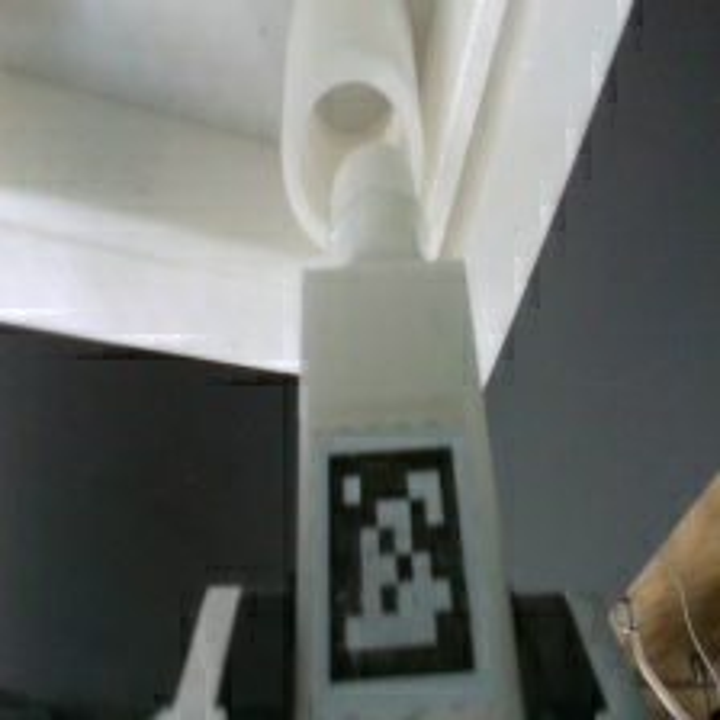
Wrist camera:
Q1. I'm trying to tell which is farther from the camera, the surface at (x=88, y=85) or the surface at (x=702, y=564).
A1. The surface at (x=702, y=564)

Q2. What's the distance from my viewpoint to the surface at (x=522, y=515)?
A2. 0.251 meters

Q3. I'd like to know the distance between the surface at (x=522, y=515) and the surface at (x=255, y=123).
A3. 0.174 meters

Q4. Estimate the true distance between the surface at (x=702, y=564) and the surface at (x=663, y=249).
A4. 2.208 meters

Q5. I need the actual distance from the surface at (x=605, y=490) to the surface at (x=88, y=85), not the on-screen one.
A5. 0.231 meters

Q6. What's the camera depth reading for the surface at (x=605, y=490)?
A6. 0.244 meters

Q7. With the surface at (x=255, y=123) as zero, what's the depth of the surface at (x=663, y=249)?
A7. 0.037 meters

